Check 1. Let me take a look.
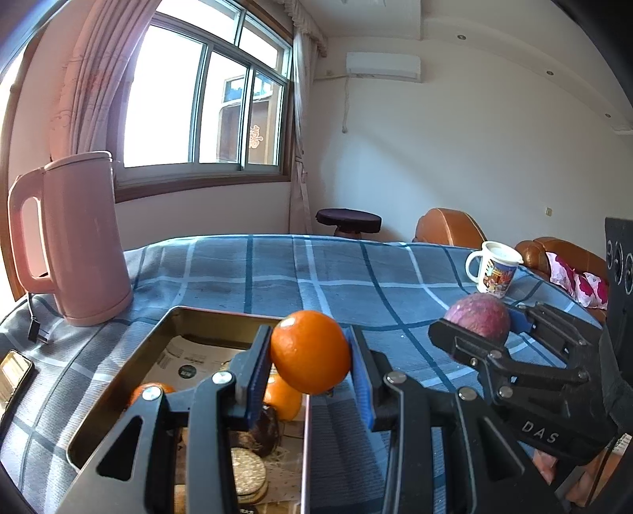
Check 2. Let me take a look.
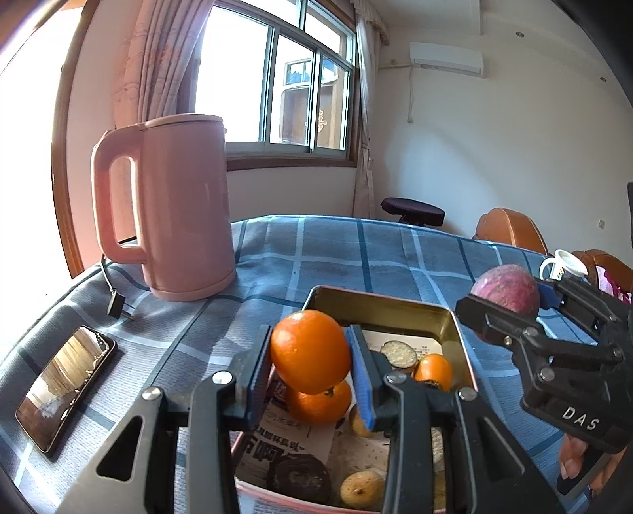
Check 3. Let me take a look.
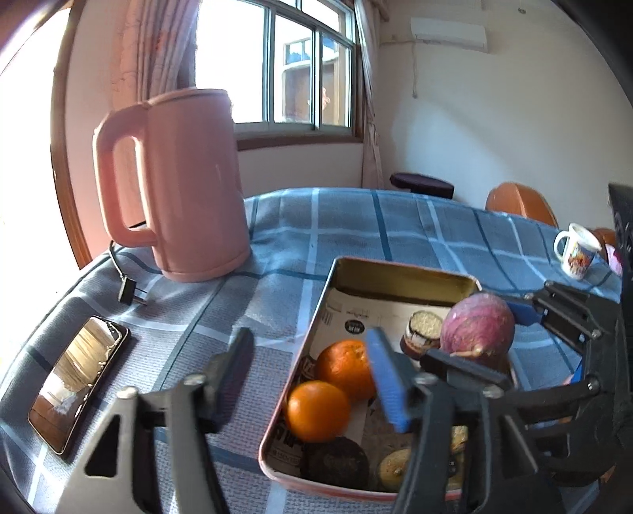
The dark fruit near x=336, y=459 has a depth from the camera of 3.8 inches.
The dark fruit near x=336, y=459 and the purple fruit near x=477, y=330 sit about 3.9 inches from each other.
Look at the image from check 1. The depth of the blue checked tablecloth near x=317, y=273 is 15.4 inches.
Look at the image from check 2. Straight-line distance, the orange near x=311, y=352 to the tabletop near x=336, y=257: 11.3 inches.
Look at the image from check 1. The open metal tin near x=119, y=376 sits 5.1 inches from the camera.
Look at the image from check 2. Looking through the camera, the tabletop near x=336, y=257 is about 14.7 inches away.
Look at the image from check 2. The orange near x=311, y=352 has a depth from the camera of 3.7 inches.
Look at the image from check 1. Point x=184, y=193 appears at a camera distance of 45.7 inches.
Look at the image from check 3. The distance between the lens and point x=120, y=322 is 7.8 inches.
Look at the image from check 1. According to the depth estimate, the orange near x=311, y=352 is 3.7 inches from the camera.
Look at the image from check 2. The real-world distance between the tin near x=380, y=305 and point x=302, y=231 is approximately 8.1 inches.
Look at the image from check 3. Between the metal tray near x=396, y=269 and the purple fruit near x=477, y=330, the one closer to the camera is the purple fruit.
